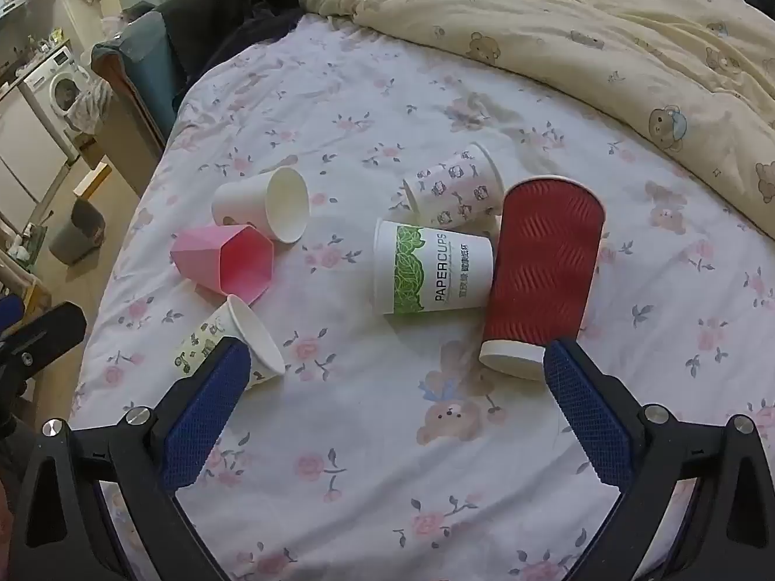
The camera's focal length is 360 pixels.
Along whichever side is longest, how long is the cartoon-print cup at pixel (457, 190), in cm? 7.7 centimeters
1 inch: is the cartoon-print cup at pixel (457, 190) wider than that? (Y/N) Y
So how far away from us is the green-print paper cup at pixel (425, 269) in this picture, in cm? 23.7 centimeters
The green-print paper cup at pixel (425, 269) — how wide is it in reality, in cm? 5.6 centimeters
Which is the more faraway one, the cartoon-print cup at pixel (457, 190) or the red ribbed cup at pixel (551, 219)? the cartoon-print cup
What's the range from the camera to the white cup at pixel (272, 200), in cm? 30.4 centimeters
